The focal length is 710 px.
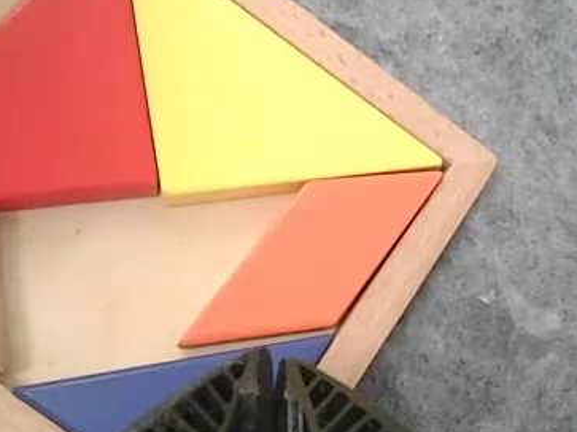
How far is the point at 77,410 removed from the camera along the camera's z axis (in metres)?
0.149

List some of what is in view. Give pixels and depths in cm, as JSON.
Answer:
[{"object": "yellow triangle", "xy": [243, 88], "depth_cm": 17.3}, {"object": "red triangle", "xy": [30, 88], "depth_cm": 16.4}, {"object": "orange parallelogram", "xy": [315, 253], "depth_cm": 16.6}]

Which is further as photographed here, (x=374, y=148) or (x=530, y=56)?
(x=530, y=56)

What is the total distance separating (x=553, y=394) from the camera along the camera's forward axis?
177 millimetres

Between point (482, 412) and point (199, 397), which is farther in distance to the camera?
point (482, 412)

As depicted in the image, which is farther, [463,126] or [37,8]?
[463,126]

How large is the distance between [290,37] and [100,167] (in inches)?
2.21

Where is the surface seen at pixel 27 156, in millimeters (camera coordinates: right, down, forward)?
(-56, -13, 159)

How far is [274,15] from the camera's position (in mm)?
180

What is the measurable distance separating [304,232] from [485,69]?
75mm

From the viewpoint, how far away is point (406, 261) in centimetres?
17.0

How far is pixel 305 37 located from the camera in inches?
7.10

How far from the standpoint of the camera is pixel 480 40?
202mm

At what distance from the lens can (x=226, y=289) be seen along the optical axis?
160 millimetres

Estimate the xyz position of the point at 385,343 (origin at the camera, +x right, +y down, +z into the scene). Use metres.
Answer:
(0.024, 0.031, 0.172)

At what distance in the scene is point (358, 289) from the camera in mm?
165

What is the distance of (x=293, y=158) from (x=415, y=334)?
5.3 centimetres

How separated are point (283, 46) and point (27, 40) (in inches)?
2.28
